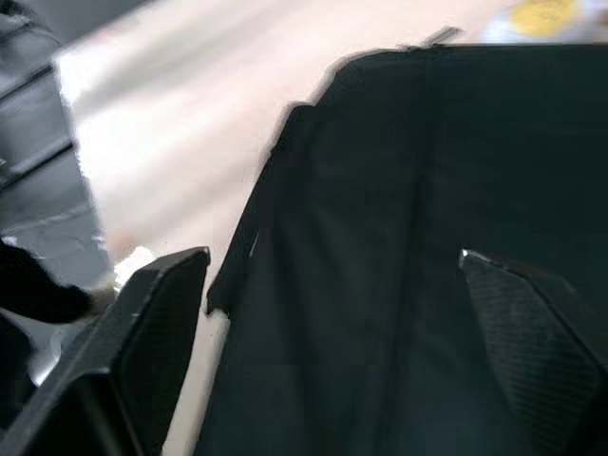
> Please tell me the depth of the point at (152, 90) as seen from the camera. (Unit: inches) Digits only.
17.8
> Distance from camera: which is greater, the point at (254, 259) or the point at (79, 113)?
point at (79, 113)
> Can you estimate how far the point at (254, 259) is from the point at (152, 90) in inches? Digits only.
13.0
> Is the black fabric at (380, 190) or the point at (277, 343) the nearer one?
point at (277, 343)
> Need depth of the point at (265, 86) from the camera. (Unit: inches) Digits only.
15.4
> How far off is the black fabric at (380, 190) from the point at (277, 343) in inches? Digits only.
4.3
